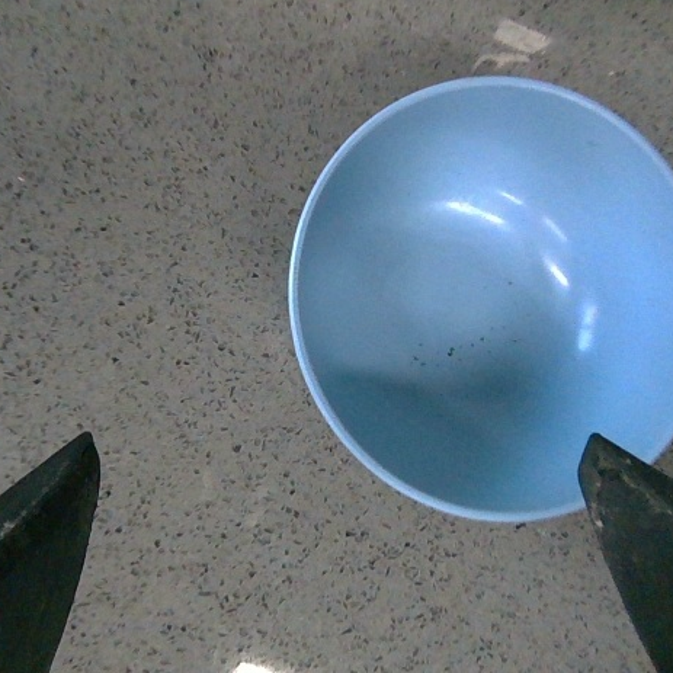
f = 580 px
What distance along the pointing axis separates the jaws from the blue bowl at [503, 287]? Use millimeters. No need to be exact.

Roughly 132 millimeters.

Say whether the arm needs to shift left or right to align with the blue bowl.

Right.

